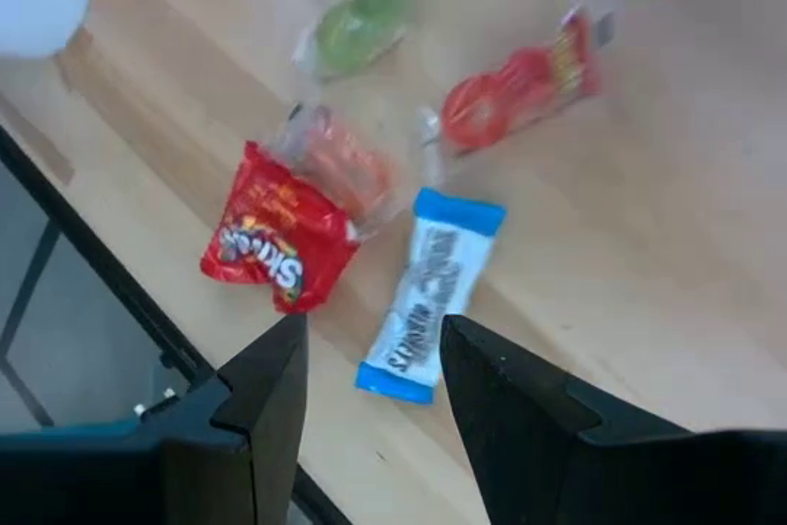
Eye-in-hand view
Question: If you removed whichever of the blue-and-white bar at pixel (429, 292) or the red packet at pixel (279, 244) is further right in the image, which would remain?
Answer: the red packet

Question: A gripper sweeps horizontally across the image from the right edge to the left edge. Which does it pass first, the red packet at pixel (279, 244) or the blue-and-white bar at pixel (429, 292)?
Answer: the blue-and-white bar

